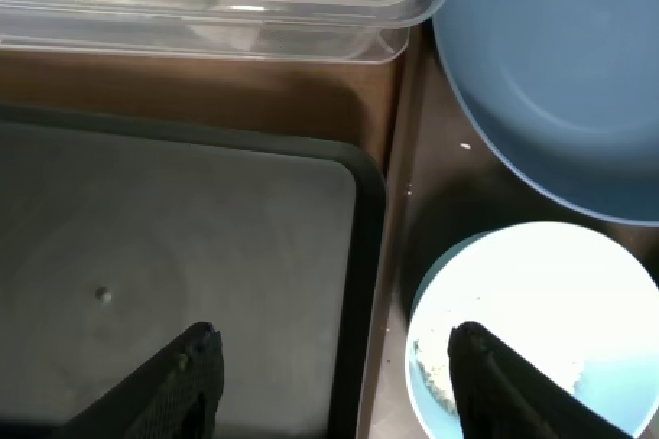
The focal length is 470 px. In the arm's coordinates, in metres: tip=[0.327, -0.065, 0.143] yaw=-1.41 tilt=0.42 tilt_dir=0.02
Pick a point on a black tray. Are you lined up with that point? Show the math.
Black tray: at (45, 210)
Where the gripper would land: (314, 234)
Gap right in the picture: about -0.137 m
Gap up in the picture: about 0.012 m
Picture right, in the arm's axes = (cos(yaw), sin(yaw)) = (cos(-1.41), sin(-1.41)) = (0.160, -0.987)
Picture up, in the arm's axes = (-sin(yaw), cos(yaw)) = (0.987, 0.160)
Move = gap right * picture right + gap up * picture up = -0.137 * (0.160, -0.987) + 0.012 * (0.987, 0.160) = (-0.010, 0.137) m
Goal = tip + move = (0.327, -0.065) + (-0.010, 0.137) = (0.317, 0.072) m
Length of the move = sqrt((-0.010)^2 + 0.137^2) = 0.137 m
Lined up (within 0.02 m)? 0.137 >= 0.02, so no
